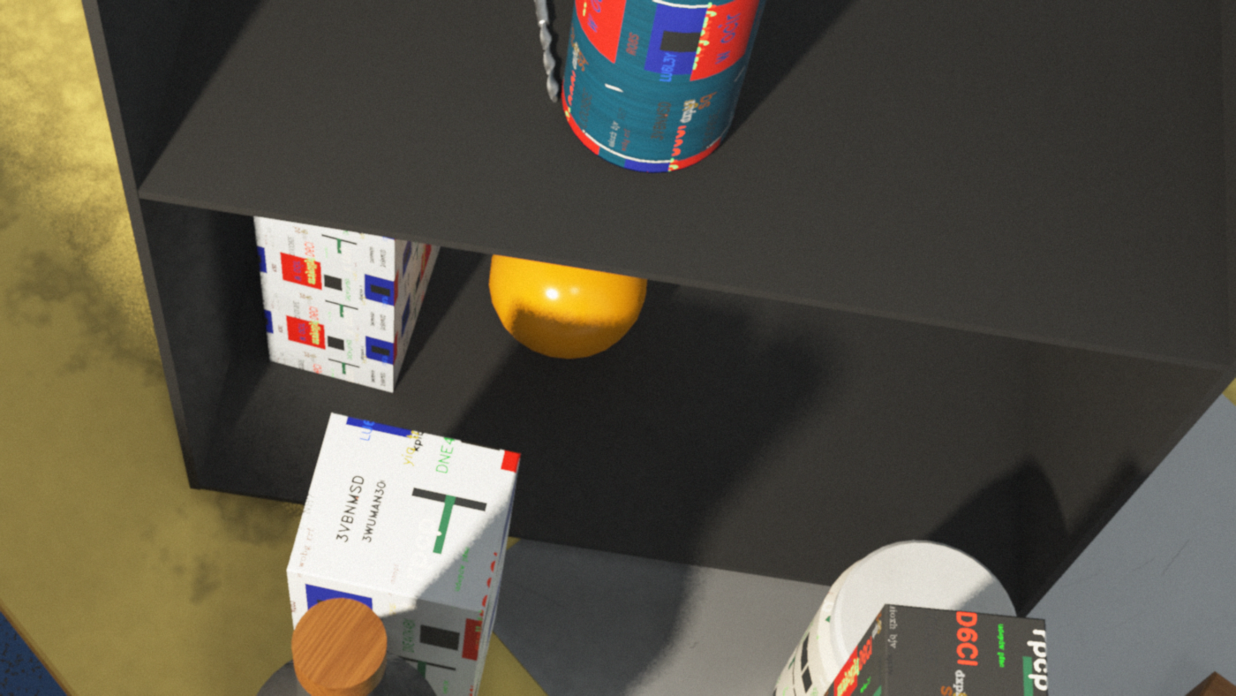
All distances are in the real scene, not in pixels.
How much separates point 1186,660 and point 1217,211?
0.303m

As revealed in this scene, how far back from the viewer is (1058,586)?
3.238 feet

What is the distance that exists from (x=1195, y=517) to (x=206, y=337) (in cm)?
50.7

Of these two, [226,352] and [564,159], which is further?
[226,352]

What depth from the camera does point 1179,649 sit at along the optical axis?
0.978 metres

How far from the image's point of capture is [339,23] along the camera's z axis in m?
0.757

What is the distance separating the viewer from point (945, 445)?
101.0cm

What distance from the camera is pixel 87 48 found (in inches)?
42.26

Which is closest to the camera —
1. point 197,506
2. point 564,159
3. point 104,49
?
point 104,49

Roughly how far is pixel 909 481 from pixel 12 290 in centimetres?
46.7

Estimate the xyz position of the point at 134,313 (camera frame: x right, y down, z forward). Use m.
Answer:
(-0.247, -0.018, 1.004)

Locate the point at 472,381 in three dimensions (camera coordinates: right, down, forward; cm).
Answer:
(-7.4, 1.7, 99.8)

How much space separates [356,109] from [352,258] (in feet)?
0.482

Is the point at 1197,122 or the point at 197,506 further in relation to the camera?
the point at 197,506

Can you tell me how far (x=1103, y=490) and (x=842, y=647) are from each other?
5.69 inches

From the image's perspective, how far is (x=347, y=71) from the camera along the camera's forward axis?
748 mm

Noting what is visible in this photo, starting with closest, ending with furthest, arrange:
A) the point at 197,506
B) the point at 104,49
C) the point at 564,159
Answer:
1. the point at 104,49
2. the point at 564,159
3. the point at 197,506

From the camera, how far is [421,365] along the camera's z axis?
0.999 m

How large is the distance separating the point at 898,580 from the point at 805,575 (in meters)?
0.145

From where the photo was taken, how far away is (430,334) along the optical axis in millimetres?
1008

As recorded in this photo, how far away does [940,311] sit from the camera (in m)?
0.728

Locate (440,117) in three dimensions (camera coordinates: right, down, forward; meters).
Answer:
(-0.067, -0.087, 0.743)

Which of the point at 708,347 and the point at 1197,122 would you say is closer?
the point at 1197,122
